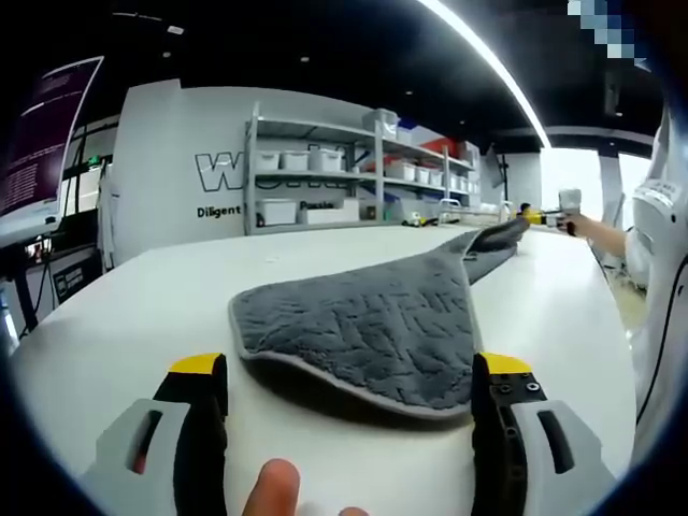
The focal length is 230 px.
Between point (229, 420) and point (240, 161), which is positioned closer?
point (229, 420)

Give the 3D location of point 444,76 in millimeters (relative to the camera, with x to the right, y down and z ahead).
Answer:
(1322, -2477, 2198)

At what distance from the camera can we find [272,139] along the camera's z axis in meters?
2.452

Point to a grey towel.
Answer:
(376, 323)

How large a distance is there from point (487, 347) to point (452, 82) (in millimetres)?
3634

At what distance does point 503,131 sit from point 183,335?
6.014m

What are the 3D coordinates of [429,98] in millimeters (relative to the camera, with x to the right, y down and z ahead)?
(1291, -2525, 2827)

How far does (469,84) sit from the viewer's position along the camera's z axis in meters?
2.297

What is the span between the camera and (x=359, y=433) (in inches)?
3.46

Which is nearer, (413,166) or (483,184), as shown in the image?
(413,166)

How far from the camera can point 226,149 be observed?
2201 mm

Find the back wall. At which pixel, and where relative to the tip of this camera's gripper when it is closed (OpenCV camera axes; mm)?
[172, 172], offset (-1966, -993, 1733)

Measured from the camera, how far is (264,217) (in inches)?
88.58

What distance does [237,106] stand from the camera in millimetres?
2138

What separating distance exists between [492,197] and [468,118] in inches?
88.54

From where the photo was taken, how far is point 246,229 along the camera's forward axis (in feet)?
7.910

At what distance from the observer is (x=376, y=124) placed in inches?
97.27

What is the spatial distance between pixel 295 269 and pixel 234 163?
8.260 feet

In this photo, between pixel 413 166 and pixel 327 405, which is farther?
pixel 413 166

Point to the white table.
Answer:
[140,312]
